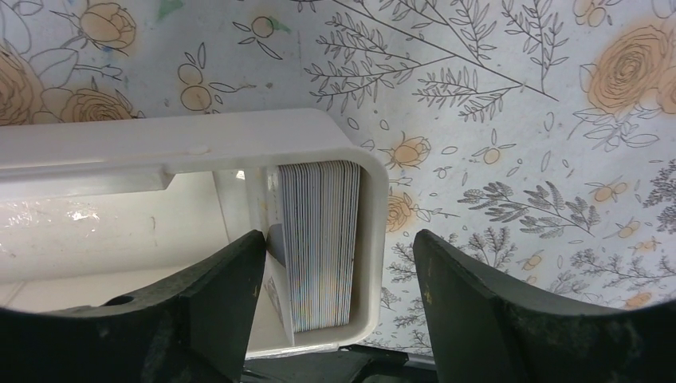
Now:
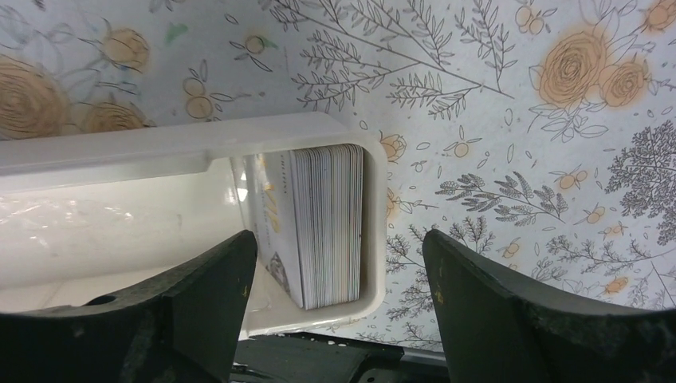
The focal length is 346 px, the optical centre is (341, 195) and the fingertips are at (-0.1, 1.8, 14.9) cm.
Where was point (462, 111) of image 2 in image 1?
[498, 113]
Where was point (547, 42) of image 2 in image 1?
[606, 37]
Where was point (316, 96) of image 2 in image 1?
[333, 91]
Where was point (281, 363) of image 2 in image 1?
[280, 365]
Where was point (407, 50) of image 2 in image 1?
[442, 40]
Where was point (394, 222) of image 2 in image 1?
[409, 230]
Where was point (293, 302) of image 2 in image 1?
[282, 323]
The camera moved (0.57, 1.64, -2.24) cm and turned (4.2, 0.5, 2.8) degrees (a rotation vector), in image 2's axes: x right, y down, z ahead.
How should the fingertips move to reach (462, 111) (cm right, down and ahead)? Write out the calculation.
In image 1: (498, 113)
Lens distortion: small
Corrected for the turn = (498, 113) rotated by (-4.2, -0.5, -2.8) degrees = (489, 132)
Shift in x = 489 - 462 = 27 px
Pixels from centre = 489 - 341 = 148 px
Depth = (focal length * move right - pixels from centre * move ahead) / shift = (346 * 0.57 - 148 * (-2.24)) / 27 = (197.22 - (-331.52)) / 27 = 528.74 / 27 = 19.6 cm
Right of the camera = (x - centre x) * depth / focal length = (462 - 341) * 19.6 / 346 = 6.9 cm
Down from the camera = (y - centre y) * depth / focal length = (111 - 195) * 19.6 / 346 = -4.8 cm
Offset = (right, down, depth) - fingertips = (6.9, -4.8, 19.6) - (-0.1, 1.8, 14.9) = (7.0, -6.6, 4.7) cm
Is that point where the fingertips would close? no
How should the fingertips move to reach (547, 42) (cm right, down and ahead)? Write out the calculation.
In image 1: (606, 37)
Lens distortion: small
Corrected for the turn = (606, 37) rotated by (-4.2, -0.5, -2.8) degrees = (586, 56)
Shift in x = 586 - 547 = 39 px
Pixels from centre = 586 - 341 = 245 px
Depth = (focal length * move right - pixels from centre * move ahead) / shift = (346 * 0.57 - 245 * (-2.24)) / 39 = (197.22 - (-548.8)) / 39 = 746.02 / 39 = 19.1 cm
Right of the camera = (x - centre x) * depth / focal length = (547 - 341) * 19.1 / 346 = 11.4 cm
Down from the camera = (y - centre y) * depth / focal length = (42 - 195) * 19.1 / 346 = -8.4 cm
Offset = (right, down, depth) - fingertips = (11.4, -8.4, 19.1) - (-0.1, 1.8, 14.9) = (11.5, -10.2, 4.2) cm
Is that point where the fingertips would close? no
